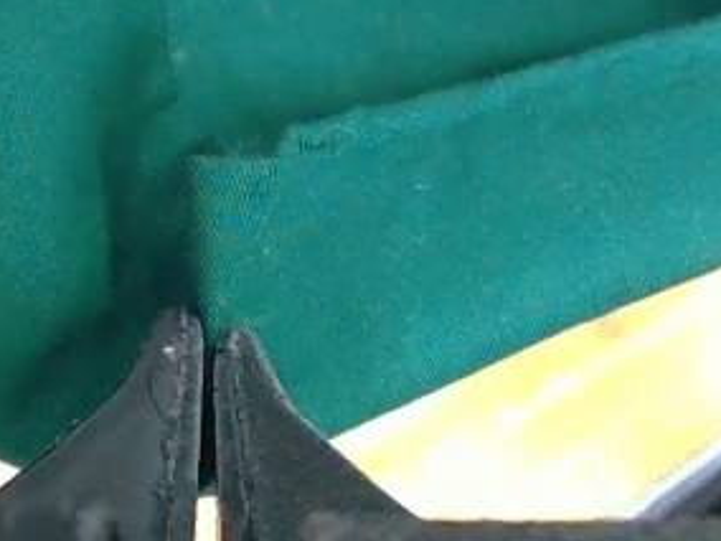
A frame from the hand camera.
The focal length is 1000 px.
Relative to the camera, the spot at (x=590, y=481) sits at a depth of 366mm.
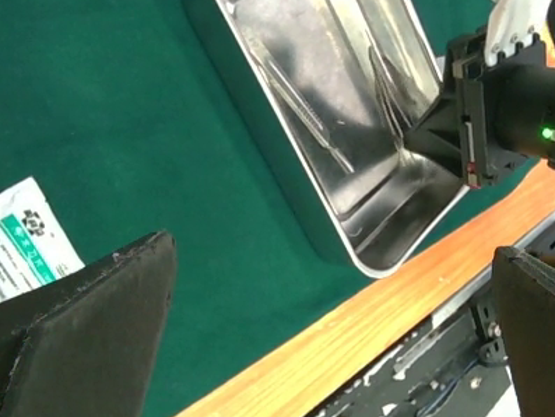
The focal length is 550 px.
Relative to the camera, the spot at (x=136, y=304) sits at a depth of 127mm.
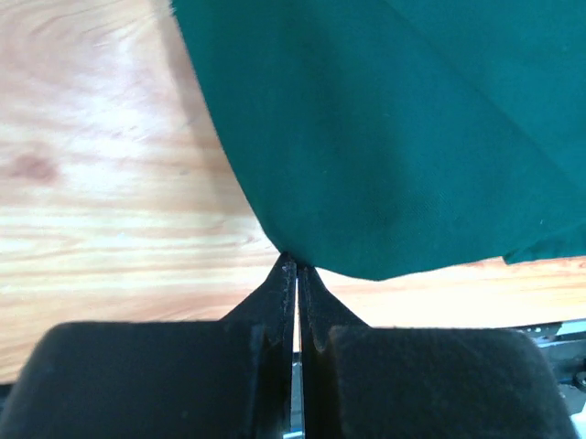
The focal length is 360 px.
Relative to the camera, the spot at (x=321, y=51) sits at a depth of 157mm.
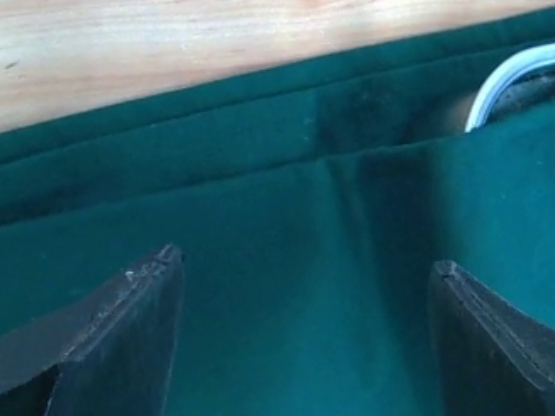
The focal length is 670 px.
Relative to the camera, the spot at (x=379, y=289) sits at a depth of 194mm.
